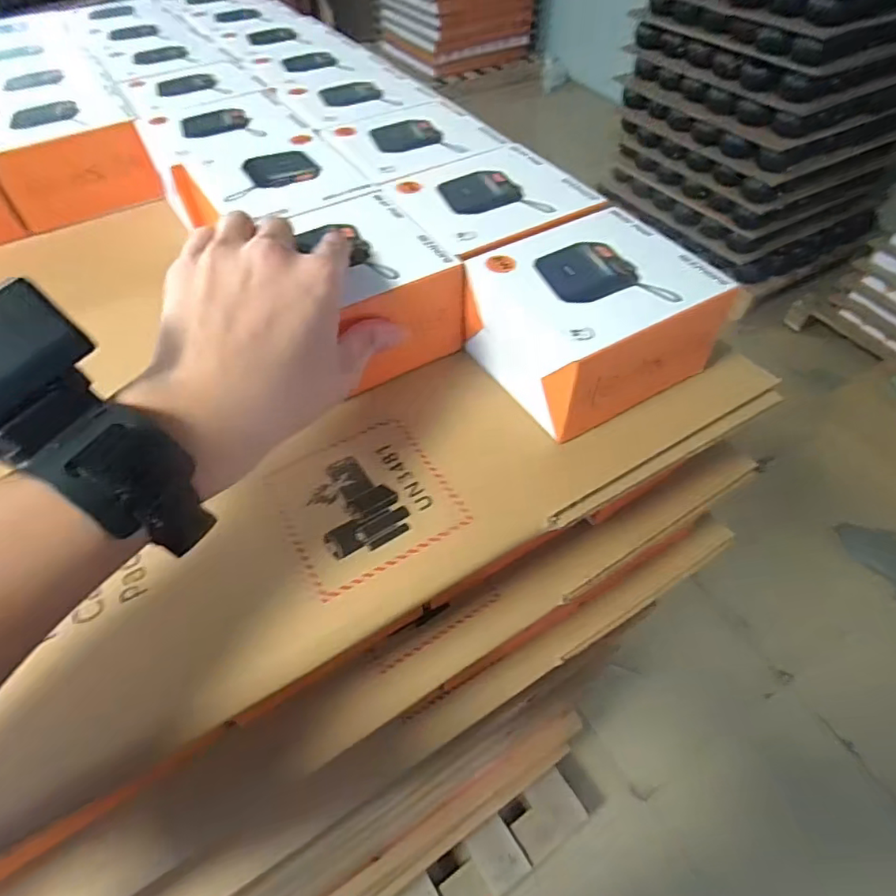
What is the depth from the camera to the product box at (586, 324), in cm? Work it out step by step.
Edge pixels: (487, 373), (702, 260)
Physical size across the line of sight ≈ 13.8 cm
Size in pixels = √((702 - 487)² + (373 - 260)²) = 243 px
Focal length ≈ 550 px
Distance = focal length × physical size / size in pixels = 550 × 13.8 / 243 = 31.2 cm
